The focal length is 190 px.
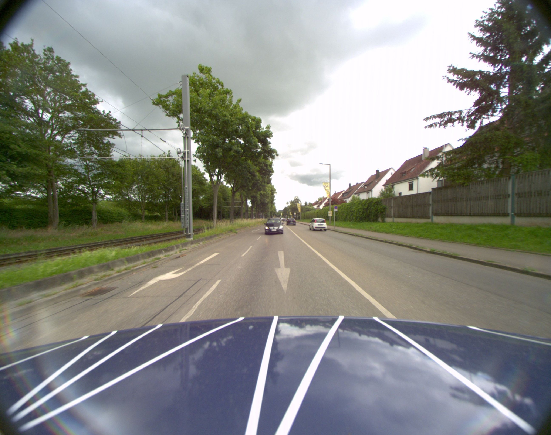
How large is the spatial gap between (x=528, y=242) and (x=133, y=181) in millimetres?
35705

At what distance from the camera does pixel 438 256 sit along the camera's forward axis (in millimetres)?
8120

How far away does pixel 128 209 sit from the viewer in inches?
1067

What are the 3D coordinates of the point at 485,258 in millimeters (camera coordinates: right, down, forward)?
(7916, 1478, 7343)

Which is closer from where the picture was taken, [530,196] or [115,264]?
[115,264]

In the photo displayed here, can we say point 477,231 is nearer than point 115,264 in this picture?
No

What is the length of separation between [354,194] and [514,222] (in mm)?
52716

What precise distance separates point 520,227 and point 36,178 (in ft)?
91.4

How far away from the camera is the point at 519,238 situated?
8404 mm

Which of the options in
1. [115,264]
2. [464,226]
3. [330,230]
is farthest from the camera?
[330,230]

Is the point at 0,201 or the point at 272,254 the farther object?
the point at 0,201

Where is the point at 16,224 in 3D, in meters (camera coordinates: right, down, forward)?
(-19.11, 0.33, 14.19)

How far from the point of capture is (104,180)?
18385 mm

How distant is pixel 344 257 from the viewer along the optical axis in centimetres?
825

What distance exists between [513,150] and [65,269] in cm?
2046

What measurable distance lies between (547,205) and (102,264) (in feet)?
56.7

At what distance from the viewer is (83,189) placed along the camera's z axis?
714 inches

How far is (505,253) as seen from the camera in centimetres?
779

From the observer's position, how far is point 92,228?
1934 cm

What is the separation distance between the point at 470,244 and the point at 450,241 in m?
1.06

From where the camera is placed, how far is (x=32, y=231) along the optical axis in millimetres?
15014

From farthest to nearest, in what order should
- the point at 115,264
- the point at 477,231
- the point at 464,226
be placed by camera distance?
1. the point at 464,226
2. the point at 477,231
3. the point at 115,264

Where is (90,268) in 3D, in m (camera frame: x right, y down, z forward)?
(-5.10, 1.33, 5.31)
